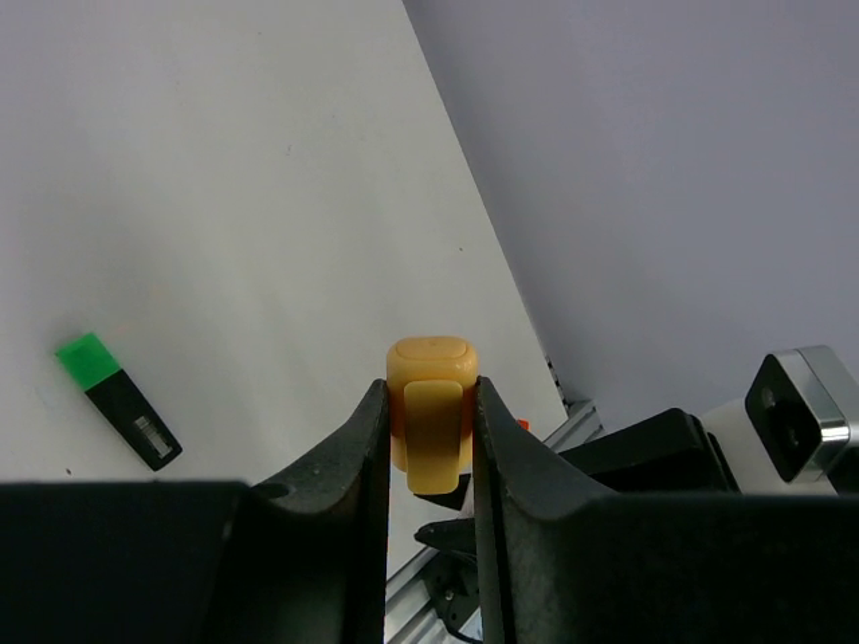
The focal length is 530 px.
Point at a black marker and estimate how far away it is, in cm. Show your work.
Pixel: (87, 361)
Opposite edges: (72, 342), (169, 462)
Size in pixels = √((169 - 72)² + (462 - 342)²) = 154 px
Actual size ≈ 10.4 cm
Depth = focal length · actual size / size in pixels = 530 · 10.4 / 154 = 35.8 cm
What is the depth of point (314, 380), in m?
0.486
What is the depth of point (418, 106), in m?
0.701
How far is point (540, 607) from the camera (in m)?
0.059
